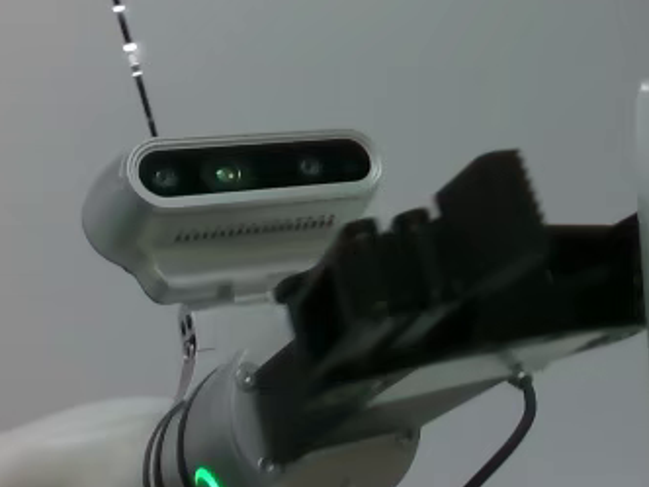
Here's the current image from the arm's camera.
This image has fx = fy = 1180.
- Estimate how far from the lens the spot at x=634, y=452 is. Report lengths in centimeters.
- 88.0 centimeters
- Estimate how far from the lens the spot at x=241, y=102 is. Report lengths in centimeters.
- 84.1 centimeters
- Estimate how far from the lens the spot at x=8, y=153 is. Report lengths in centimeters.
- 81.2 centimeters
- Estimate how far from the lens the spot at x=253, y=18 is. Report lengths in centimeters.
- 84.2 centimeters
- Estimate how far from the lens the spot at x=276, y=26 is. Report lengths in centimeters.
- 84.4 centimeters
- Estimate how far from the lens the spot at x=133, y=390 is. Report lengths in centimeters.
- 82.4 centimeters
